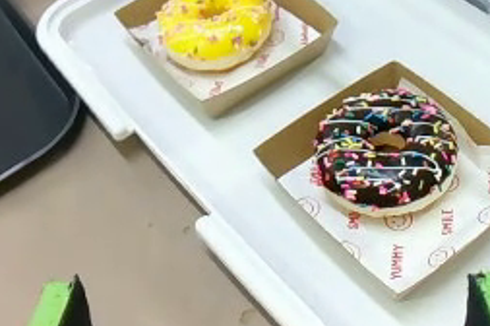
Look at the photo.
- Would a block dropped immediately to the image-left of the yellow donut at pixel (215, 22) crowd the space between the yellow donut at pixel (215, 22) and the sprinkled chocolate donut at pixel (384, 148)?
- no
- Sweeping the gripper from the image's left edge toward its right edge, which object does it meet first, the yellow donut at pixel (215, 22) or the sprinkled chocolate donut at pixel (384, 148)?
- the yellow donut
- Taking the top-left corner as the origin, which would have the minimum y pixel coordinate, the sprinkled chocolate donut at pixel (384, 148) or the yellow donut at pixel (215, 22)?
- the yellow donut
